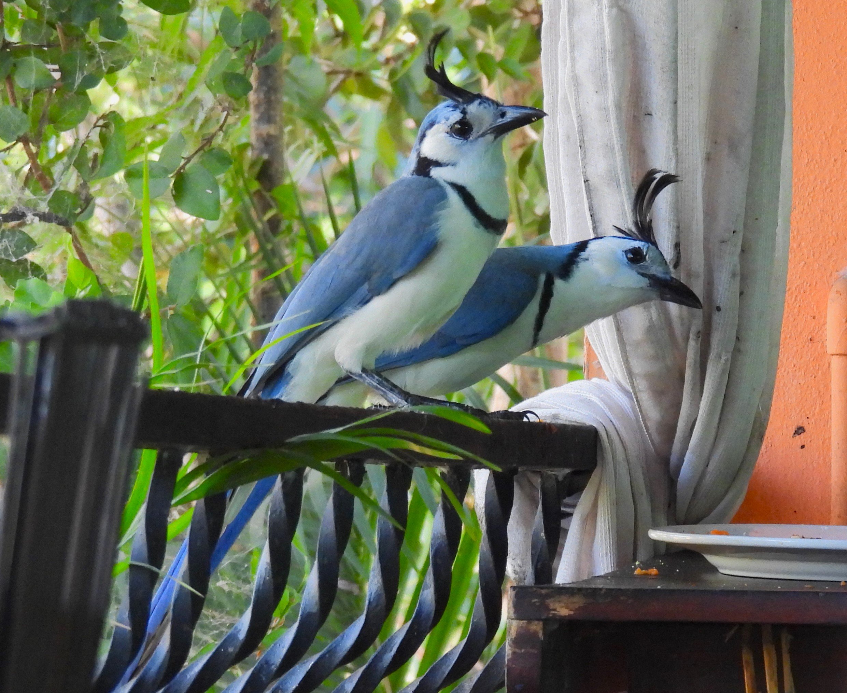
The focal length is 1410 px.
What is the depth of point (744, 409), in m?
0.878
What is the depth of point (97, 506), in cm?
44.1
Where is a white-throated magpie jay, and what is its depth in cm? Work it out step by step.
Pixel: (390, 269)
Endpoints: (148, 629), (500, 104)
Apparent span = √((500 − 148)² + (629 − 104)²) = 632 px
Actual span ≈ 40.3 cm
Distance from the camera = focal length × actual span ÷ apparent span = 1410 × 40.3 ÷ 632 = 89.9 cm
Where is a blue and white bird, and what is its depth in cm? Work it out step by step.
Pixel: (534, 304)
Endpoints: (321, 402), (677, 179)
Apparent span = √((677 − 321)² + (402 − 179)²) = 420 px
Actual span ≈ 29.2 cm
Distance from the camera = focal length × actual span ÷ apparent span = 1410 × 29.2 ÷ 420 = 98.0 cm
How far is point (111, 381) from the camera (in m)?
0.441
